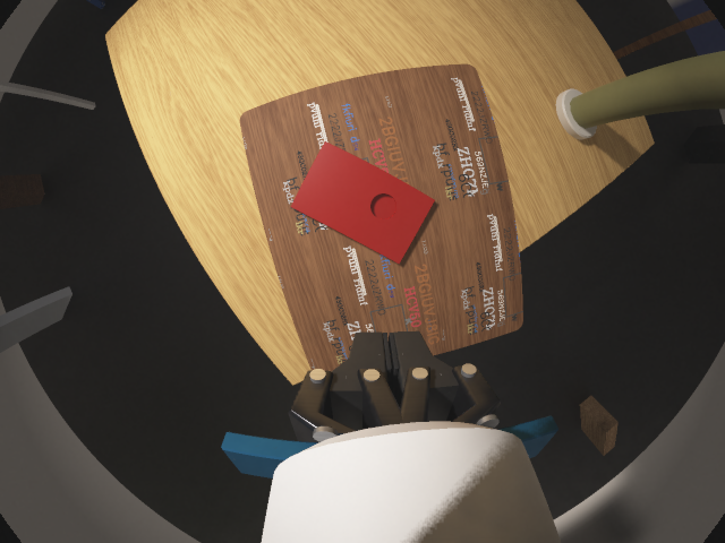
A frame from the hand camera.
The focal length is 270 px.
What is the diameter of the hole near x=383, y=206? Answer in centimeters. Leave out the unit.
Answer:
3.4
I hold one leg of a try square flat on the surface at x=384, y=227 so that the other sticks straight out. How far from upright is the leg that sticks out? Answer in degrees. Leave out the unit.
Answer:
0
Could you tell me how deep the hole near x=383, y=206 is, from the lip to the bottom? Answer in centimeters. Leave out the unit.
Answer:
0.7
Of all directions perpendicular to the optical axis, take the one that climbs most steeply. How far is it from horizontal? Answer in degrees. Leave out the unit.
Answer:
13
